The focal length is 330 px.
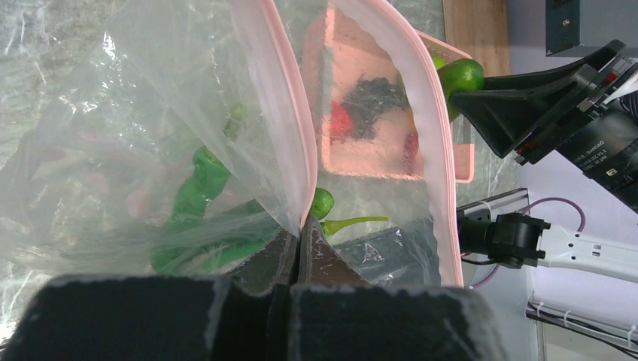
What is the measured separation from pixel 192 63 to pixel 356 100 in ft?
0.712

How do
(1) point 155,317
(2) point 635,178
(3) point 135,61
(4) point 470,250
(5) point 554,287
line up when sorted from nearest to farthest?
(1) point 155,317, (2) point 635,178, (3) point 135,61, (4) point 470,250, (5) point 554,287

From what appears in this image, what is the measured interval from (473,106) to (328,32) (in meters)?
0.195

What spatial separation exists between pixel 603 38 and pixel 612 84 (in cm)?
20.7

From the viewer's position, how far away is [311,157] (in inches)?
4.95

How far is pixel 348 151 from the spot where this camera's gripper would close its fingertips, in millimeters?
301

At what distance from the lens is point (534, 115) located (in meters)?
0.275

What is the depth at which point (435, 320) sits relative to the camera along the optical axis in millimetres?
32

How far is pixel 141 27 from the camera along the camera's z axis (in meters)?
0.333

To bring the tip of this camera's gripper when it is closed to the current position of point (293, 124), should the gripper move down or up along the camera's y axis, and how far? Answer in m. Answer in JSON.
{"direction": "up", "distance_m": 0.039}

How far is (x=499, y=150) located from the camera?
31.3 centimetres

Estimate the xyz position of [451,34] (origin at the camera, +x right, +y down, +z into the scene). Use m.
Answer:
(0.257, -0.284, 0.620)

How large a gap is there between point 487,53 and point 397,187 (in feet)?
1.288

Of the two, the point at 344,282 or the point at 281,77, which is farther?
the point at 281,77

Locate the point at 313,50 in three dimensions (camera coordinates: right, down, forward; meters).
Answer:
(-0.006, -0.168, 0.411)

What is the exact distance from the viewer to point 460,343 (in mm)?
30

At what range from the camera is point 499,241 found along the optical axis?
0.528 metres

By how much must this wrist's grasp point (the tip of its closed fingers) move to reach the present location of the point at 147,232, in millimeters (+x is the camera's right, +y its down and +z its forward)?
(-167, 33, 178)

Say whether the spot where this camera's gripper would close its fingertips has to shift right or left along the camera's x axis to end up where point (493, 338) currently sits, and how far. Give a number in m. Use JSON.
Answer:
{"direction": "right", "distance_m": 0.023}

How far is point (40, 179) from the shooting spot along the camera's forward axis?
289mm

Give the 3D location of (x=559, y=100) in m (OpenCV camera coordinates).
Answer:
(0.188, -0.064, 0.250)

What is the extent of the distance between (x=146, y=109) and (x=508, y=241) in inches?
21.36

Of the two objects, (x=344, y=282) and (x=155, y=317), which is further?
(x=344, y=282)

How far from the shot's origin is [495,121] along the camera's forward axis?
310 mm

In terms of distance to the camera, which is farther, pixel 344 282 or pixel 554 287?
pixel 554 287

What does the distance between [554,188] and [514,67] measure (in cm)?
29.9

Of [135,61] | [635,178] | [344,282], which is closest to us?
[344,282]
